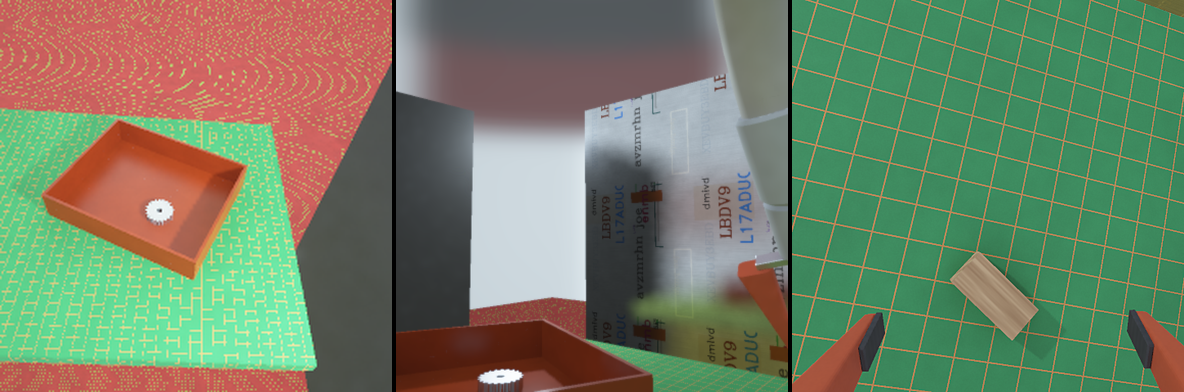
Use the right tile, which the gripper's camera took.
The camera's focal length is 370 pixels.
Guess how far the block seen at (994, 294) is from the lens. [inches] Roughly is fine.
7 inches.
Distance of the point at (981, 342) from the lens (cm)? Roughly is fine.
19 centimetres.
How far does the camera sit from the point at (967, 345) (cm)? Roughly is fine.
19 centimetres.
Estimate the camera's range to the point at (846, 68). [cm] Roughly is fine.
20 centimetres.
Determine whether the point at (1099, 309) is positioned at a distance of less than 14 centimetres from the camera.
No.
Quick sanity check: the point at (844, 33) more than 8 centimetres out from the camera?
Yes.
